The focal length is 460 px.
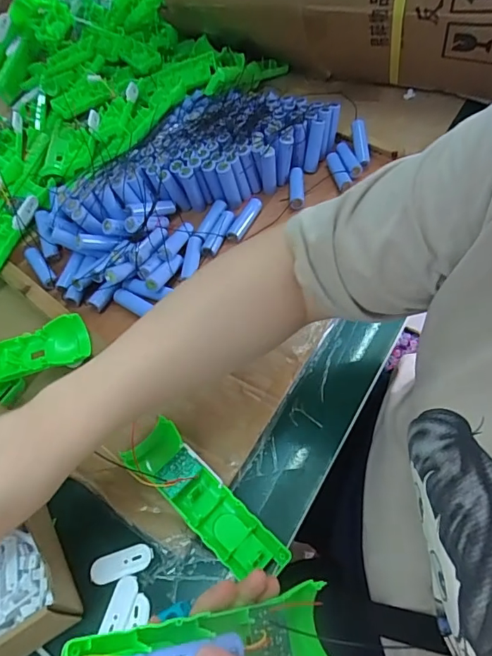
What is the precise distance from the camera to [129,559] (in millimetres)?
374

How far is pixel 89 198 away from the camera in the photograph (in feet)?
1.75

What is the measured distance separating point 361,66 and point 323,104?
0.569 feet

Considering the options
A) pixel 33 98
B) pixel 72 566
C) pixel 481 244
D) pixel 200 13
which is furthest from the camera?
pixel 33 98

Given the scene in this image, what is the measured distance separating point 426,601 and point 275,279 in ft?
0.90

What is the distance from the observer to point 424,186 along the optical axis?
0.879ft

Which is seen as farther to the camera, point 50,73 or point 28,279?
point 50,73

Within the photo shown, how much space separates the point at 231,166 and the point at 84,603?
0.47 metres

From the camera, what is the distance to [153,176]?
1.839 ft

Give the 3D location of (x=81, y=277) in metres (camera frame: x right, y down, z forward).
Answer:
(-0.181, -0.055, 0.502)

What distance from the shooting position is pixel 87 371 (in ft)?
1.03

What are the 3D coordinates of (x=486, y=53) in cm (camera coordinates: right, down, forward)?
(31.4, -35.8, 59.7)

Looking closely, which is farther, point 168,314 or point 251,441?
point 251,441

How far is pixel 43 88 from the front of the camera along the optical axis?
2.601 feet

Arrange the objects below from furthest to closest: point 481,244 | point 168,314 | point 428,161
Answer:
1. point 168,314
2. point 428,161
3. point 481,244

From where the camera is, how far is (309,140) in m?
0.59

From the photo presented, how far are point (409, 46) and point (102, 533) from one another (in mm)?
698

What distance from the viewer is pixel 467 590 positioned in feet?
0.81

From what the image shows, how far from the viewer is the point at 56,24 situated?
0.83m

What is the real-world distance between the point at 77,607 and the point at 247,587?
16.2 centimetres

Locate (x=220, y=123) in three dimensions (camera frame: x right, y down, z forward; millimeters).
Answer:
(-32, -263, 589)

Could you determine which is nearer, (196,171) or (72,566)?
(72,566)

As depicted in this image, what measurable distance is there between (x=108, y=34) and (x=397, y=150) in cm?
53.4
